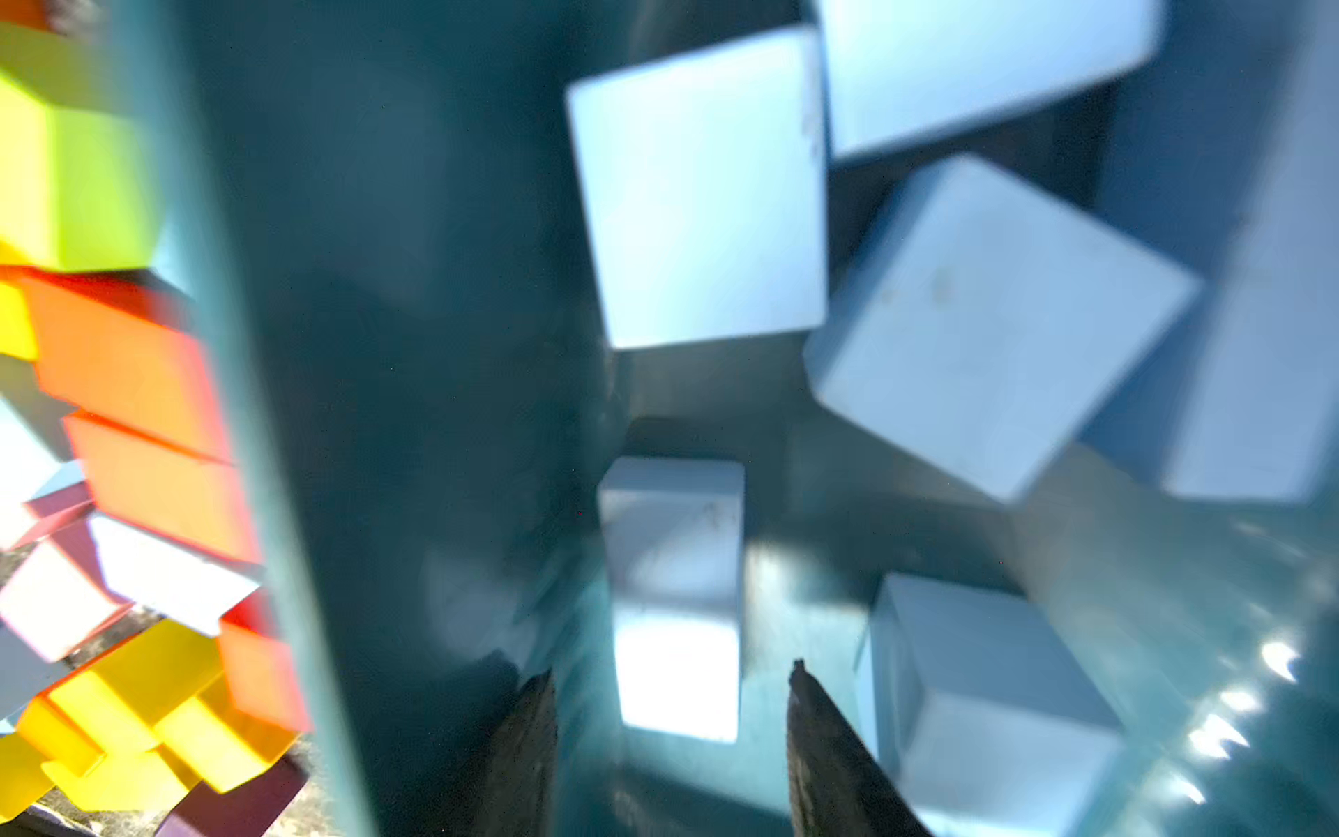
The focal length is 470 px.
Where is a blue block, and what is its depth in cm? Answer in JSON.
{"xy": [677, 593], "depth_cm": 9.6}
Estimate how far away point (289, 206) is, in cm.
3.9
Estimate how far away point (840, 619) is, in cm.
10.9
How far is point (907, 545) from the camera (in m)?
0.099
